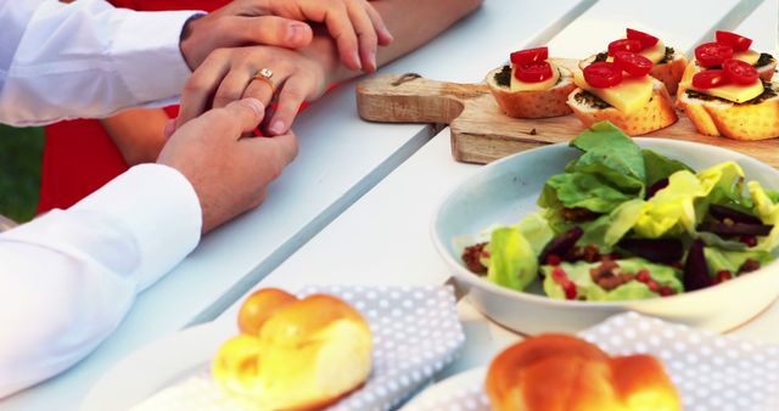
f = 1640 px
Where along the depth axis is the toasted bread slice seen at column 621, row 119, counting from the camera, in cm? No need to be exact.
114 centimetres.
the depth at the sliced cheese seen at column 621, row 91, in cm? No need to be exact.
114 centimetres.
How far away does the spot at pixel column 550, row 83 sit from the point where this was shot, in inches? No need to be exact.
47 inches.
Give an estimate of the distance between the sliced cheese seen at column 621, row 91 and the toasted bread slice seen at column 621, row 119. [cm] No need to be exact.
2 centimetres.
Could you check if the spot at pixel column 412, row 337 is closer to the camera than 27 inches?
Nope.
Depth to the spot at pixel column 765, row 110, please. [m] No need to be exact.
1.10 metres.
